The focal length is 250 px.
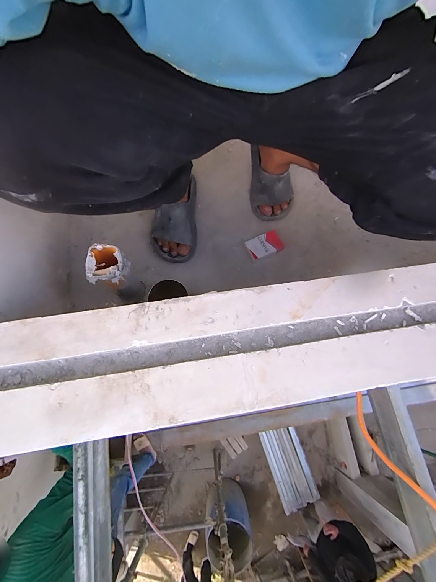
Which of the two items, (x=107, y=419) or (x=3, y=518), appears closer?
(x=107, y=419)

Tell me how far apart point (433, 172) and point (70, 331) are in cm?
50.4

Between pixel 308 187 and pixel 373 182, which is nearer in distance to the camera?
pixel 373 182

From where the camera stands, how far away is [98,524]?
862mm

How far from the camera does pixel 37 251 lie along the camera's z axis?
48.4 centimetres

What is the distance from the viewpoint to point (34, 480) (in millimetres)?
1900

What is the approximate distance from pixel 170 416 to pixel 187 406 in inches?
0.87

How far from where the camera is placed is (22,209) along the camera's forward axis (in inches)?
17.82

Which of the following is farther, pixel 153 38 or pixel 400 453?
pixel 400 453

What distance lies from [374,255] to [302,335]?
454mm

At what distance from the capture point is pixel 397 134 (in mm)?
316

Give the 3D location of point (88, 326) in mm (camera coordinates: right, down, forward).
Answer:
(-168, 46, 319)

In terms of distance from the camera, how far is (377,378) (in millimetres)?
313

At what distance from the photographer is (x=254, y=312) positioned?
32.9 cm

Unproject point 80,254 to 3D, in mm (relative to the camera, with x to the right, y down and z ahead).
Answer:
(-348, -93, 624)

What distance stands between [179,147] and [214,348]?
0.911 feet

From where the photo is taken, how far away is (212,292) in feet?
1.11

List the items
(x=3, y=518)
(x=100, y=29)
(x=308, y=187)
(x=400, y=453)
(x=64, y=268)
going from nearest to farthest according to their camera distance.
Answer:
(x=100, y=29)
(x=64, y=268)
(x=308, y=187)
(x=400, y=453)
(x=3, y=518)

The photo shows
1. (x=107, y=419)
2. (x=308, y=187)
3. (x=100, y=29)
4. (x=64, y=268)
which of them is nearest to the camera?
(x=100, y=29)

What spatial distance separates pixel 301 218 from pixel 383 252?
231 millimetres

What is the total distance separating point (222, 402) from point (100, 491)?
0.95 meters

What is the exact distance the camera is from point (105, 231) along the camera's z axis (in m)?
0.64

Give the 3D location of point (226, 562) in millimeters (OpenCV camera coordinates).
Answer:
(51, 1683, 1528)
